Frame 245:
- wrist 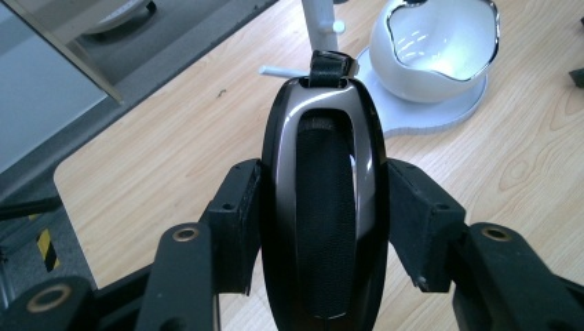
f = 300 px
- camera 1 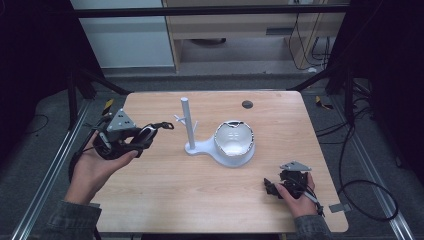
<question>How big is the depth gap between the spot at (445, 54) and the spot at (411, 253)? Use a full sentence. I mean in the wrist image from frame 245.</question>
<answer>The spot at (445, 54) sits deeper in the scene than the spot at (411, 253), by 29.3 centimeters.</answer>
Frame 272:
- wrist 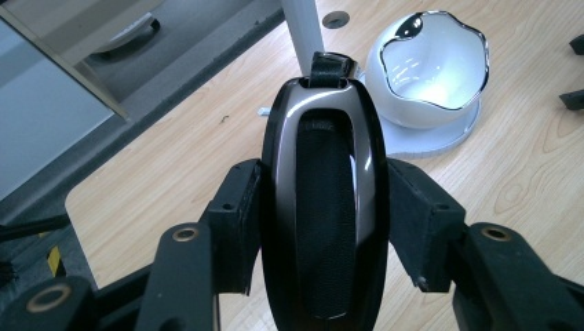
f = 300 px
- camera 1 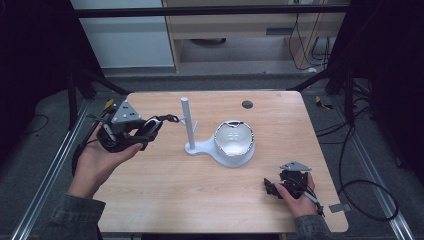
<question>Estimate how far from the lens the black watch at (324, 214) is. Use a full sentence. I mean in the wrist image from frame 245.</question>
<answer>From the lens, the black watch at (324, 214) is about 9.4 centimeters away.</answer>
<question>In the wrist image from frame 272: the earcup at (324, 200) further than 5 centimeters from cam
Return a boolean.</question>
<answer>True</answer>
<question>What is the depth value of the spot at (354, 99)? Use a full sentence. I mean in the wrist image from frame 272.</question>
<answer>Along the camera's viewing axis, the spot at (354, 99) is 9.8 centimeters out.</answer>
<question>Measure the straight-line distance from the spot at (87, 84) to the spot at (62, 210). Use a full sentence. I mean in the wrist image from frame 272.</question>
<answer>The actual distance between the spot at (87, 84) and the spot at (62, 210) is close to 56.0 centimeters.</answer>
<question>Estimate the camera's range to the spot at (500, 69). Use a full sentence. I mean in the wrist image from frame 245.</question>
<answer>In camera coordinates, the spot at (500, 69) has a depth of 38.2 centimeters.</answer>
